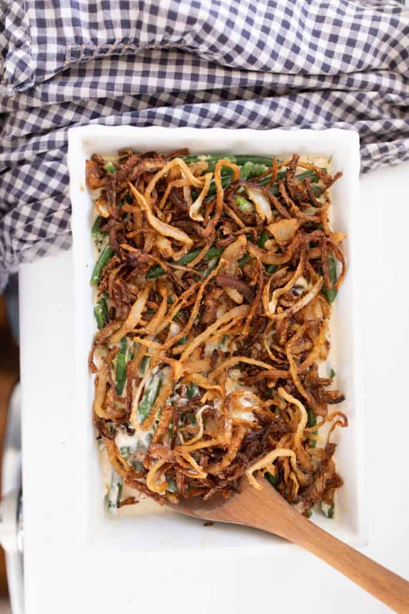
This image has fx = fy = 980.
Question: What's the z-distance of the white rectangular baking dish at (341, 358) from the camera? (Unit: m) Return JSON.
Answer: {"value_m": 0.753}

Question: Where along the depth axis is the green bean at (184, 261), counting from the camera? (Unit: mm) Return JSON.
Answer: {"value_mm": 745}

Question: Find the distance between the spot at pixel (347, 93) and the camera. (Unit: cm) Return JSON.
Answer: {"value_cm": 79.8}

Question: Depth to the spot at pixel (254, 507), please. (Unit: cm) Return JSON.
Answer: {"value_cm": 72.8}

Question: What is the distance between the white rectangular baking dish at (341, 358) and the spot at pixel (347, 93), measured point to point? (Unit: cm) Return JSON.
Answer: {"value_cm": 21.8}

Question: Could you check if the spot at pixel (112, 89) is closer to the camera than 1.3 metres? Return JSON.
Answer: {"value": true}

